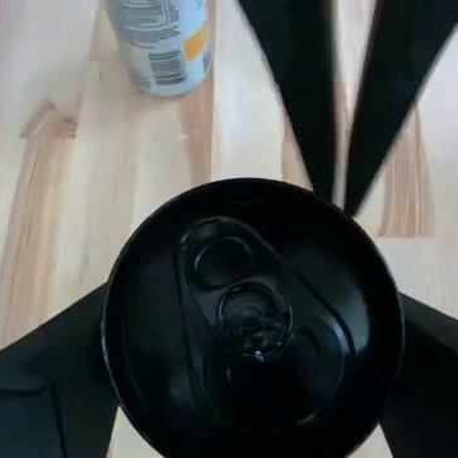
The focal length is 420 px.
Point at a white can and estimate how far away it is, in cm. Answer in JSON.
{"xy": [162, 26], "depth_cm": 21.7}
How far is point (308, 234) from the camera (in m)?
0.080
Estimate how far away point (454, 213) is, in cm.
23.8
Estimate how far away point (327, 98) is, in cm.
8.3
